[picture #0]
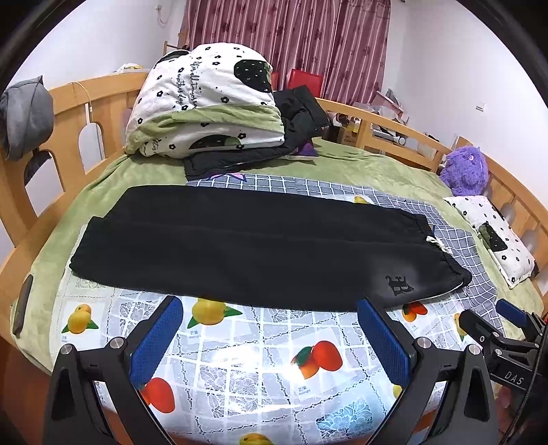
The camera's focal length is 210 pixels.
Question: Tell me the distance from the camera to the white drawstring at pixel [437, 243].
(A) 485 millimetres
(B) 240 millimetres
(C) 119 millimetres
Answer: (A)

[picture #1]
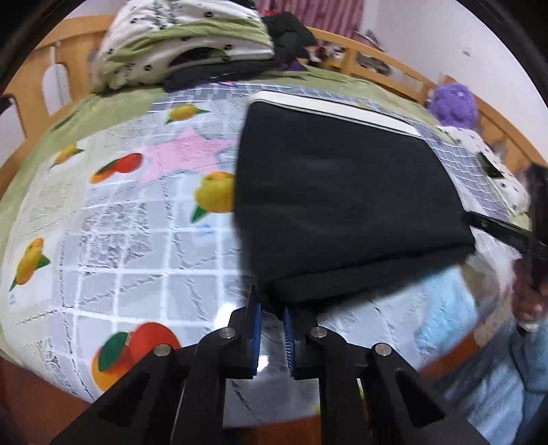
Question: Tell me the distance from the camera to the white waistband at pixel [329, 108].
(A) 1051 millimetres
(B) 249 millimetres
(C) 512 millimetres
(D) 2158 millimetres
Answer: (B)

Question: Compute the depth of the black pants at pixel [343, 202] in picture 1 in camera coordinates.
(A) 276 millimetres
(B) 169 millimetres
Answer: (B)

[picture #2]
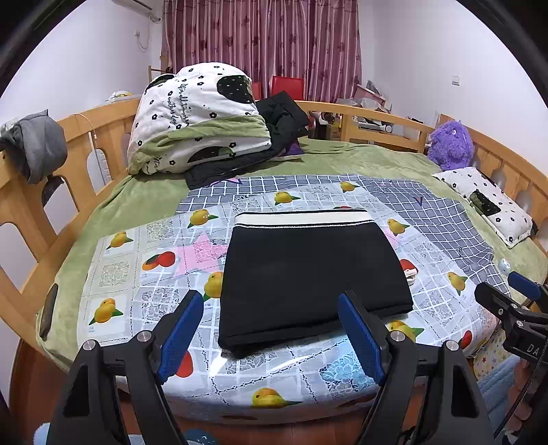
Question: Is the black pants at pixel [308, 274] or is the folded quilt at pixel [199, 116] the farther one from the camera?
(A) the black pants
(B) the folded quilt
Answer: (B)

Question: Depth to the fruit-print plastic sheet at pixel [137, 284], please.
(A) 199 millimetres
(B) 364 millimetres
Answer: (B)

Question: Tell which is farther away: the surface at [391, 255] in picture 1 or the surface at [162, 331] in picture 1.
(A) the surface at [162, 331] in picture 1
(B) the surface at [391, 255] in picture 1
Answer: (B)

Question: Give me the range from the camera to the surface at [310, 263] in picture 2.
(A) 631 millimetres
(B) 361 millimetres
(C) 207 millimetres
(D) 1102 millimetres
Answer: (B)

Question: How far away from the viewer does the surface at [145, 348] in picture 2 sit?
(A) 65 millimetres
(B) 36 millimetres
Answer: (A)

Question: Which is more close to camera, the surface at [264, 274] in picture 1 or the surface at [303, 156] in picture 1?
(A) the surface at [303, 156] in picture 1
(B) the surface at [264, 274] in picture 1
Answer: (B)

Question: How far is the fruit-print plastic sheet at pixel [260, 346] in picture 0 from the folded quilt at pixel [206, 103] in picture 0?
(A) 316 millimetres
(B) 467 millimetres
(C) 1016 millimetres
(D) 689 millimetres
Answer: (D)

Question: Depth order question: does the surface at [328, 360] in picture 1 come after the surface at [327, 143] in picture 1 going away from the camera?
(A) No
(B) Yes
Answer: (A)

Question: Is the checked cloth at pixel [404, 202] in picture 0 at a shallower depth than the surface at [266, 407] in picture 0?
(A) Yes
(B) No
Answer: (B)

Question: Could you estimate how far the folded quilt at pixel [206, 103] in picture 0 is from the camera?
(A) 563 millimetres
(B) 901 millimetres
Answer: (A)

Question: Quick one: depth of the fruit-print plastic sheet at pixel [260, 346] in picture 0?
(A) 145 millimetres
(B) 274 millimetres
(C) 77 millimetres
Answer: (B)

